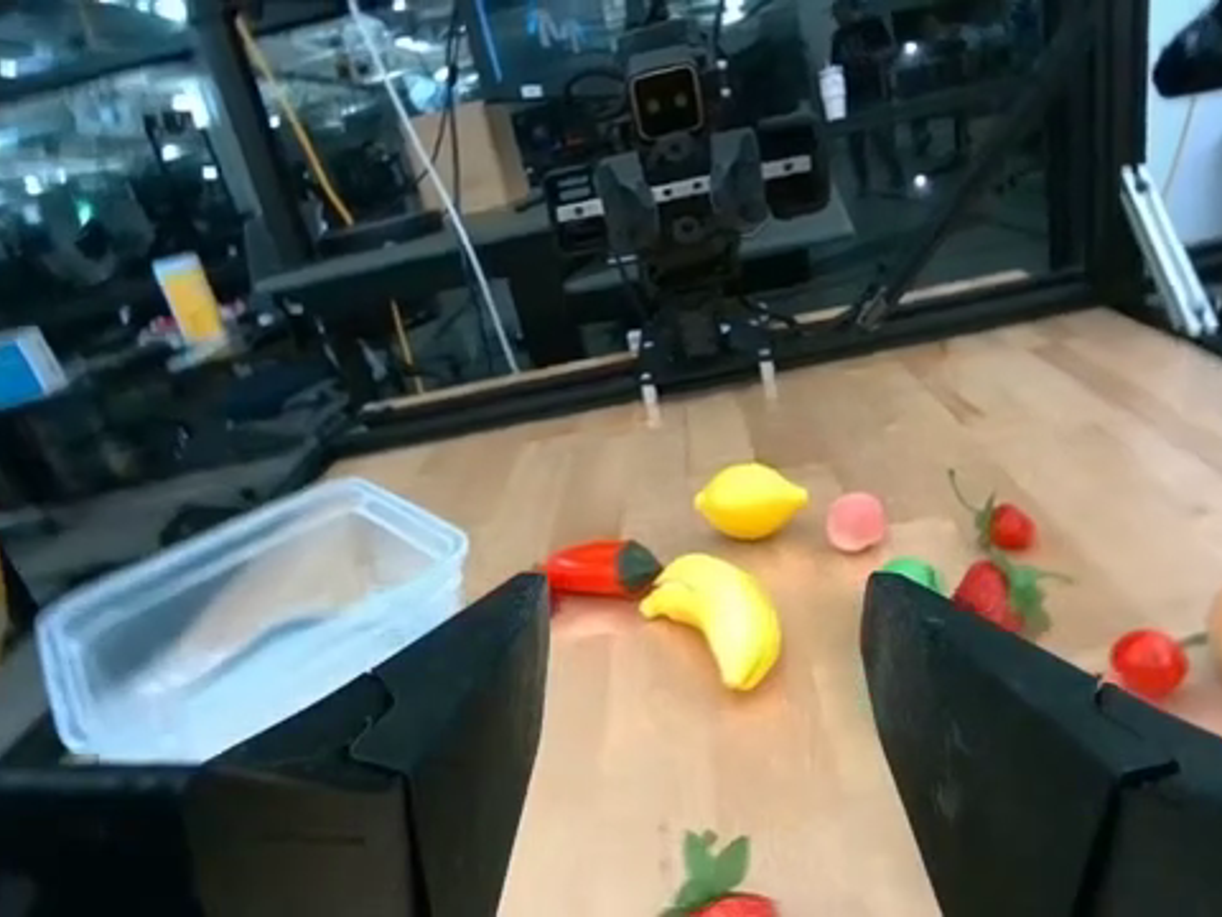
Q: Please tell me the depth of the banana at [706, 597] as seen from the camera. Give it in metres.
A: 0.385
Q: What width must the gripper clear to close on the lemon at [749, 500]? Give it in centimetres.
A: 4.8
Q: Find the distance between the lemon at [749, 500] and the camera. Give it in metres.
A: 0.460
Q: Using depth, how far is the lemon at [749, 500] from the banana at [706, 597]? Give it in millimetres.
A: 92
